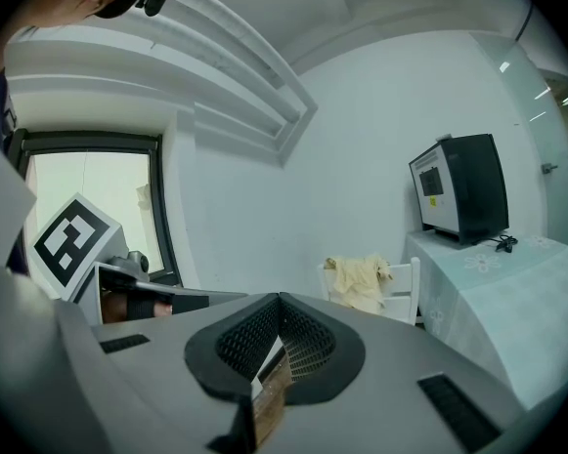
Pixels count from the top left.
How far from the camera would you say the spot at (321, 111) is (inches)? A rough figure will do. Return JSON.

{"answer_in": 44}

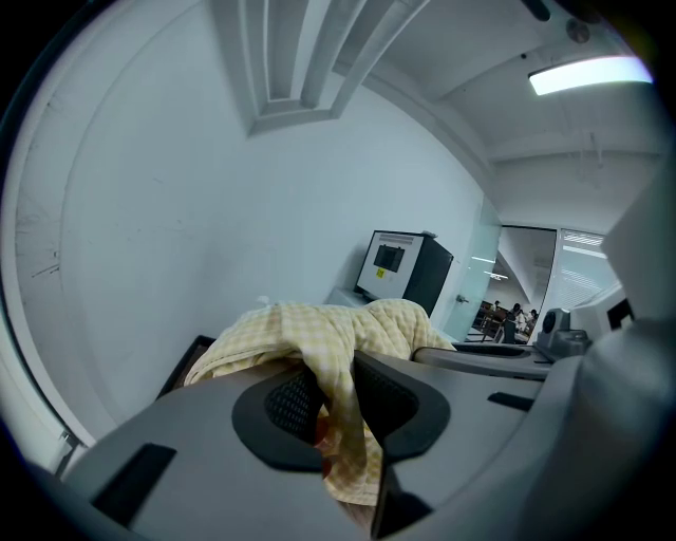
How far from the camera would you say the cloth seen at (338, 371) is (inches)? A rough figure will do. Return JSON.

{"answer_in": 3}

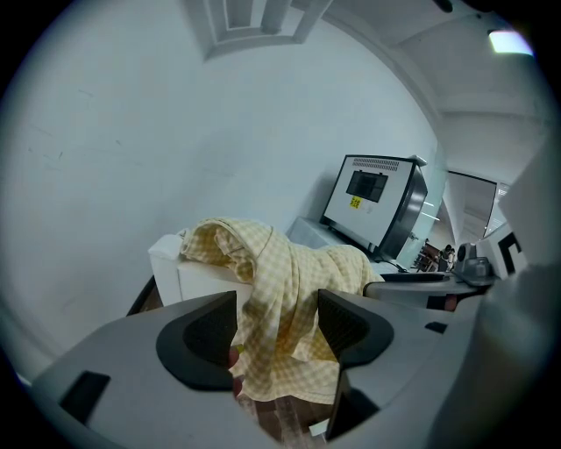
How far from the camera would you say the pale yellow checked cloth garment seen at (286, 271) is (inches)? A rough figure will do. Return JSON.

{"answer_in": 3}

